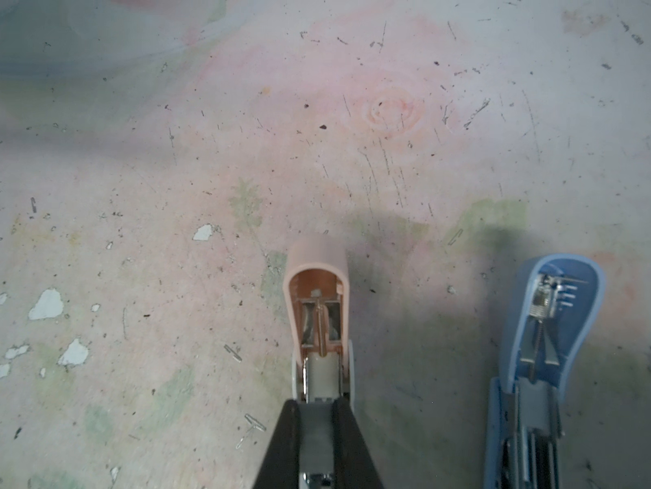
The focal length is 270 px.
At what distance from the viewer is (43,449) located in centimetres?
13.2

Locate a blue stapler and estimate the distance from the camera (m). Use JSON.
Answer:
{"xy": [557, 322], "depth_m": 0.126}

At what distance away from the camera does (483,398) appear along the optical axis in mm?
136

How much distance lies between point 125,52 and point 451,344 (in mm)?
303

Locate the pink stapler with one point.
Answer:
[317,272]

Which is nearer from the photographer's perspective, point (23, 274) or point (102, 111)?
point (23, 274)

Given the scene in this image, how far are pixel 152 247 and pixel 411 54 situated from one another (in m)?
0.215

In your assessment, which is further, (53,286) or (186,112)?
(186,112)

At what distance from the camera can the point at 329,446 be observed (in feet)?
0.257

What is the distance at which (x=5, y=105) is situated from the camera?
0.671 feet

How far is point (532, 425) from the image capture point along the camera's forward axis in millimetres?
119

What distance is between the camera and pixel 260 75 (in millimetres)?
204

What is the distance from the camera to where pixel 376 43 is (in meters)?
0.209

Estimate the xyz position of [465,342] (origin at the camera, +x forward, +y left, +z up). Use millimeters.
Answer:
(143, -72, -48)

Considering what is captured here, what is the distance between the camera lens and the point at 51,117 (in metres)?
0.199

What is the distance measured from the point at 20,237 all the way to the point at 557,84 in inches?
14.29

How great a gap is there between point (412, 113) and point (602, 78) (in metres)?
0.124

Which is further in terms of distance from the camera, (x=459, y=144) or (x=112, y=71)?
(x=112, y=71)

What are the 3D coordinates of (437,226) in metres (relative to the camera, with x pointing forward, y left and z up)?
(0.163, -0.065, 0.009)

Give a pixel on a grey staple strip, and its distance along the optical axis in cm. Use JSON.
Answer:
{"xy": [321, 432], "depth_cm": 8.0}
